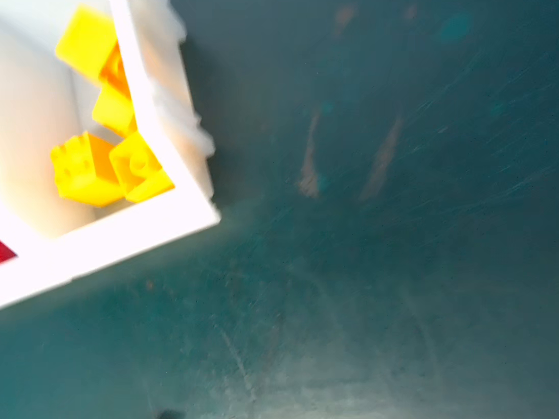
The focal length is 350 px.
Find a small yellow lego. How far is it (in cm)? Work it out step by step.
Position in the image: (85, 177)
Endpoints: (77, 136), (94, 205)
Span in the image = √((94 - 77)² + (205 - 136)²) = 71 px
Actual span ≈ 4.6 cm
Distance = focal length · actual span / span in the image = 350 · 4.6 / 71 = 22.7 cm
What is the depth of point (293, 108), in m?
0.228
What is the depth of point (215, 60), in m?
0.248
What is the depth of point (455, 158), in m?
0.198
